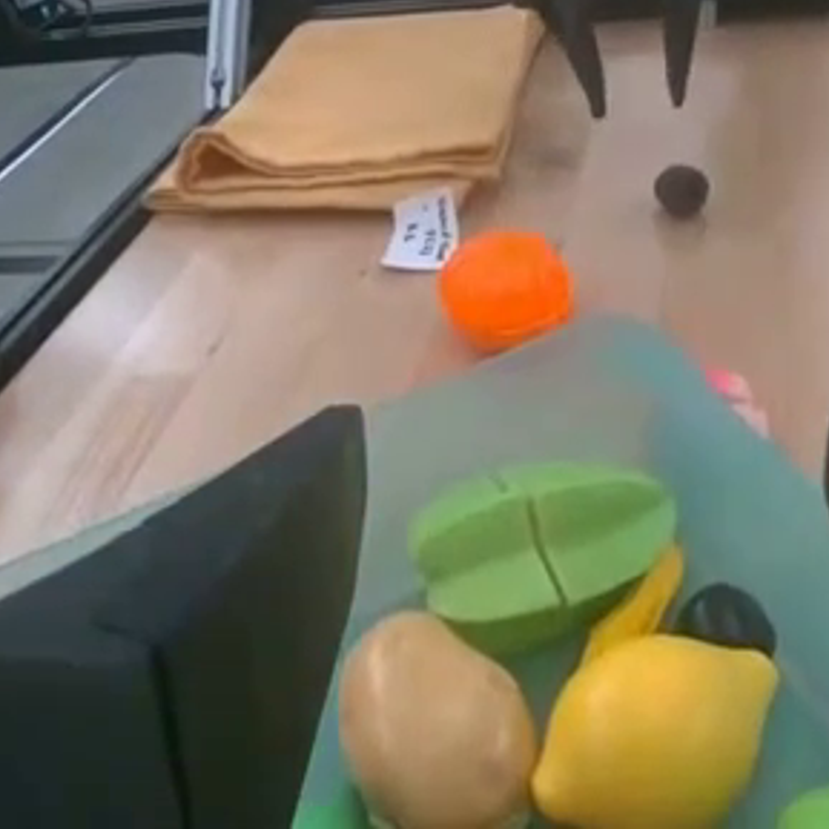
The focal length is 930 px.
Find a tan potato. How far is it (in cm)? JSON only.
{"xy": [437, 727], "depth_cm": 21.1}
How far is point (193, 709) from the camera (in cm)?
6.2
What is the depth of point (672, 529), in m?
0.261
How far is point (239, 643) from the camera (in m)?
0.069
